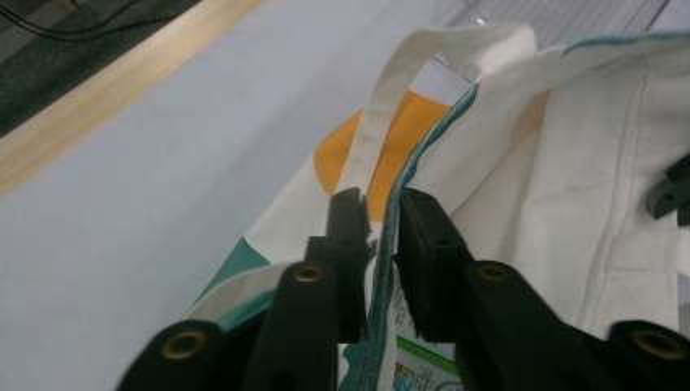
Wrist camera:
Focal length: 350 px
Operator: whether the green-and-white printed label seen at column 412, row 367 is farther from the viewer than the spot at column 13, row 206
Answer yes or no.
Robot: no
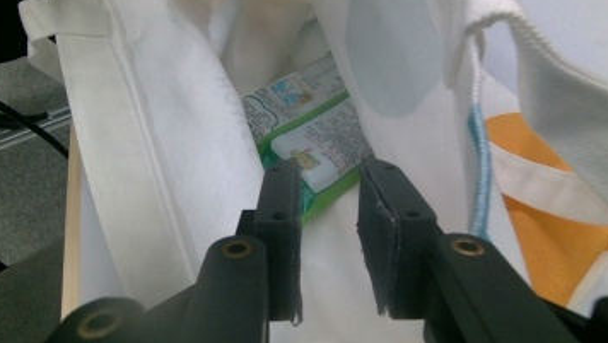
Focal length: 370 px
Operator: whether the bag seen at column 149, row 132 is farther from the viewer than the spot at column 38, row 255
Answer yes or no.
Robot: no
